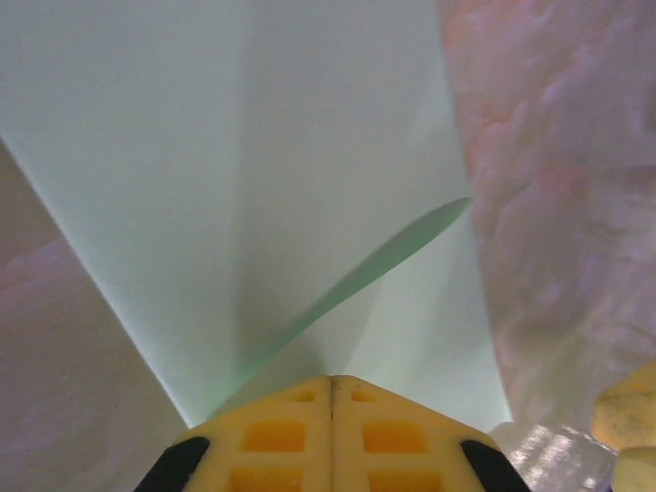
[request] Camera-to-paper at (x=205, y=154) range? (in mm)
[reply] 78 mm
[request] How far is the point at (x=98, y=299) from me, looking through this camera? (in mm)
[reply] 72 mm
[request] In this picture, how far from the camera is the point at (x=296, y=187)? (in mm)
[reply] 90 mm
[request] Are the camera and the point at (x=466, y=306) separated by more than 70 mm?
[reply] Yes
[request] How far into the scene is the point at (x=490, y=324), counting from the camera? (in mm)
[reply] 146 mm
[request] Distance between the paper at (x=205, y=154) and the point at (x=98, y=299) please
(in mm)
[reply] 33 mm
[request] the depth at the point at (x=350, y=242)? (in mm)
[reply] 102 mm
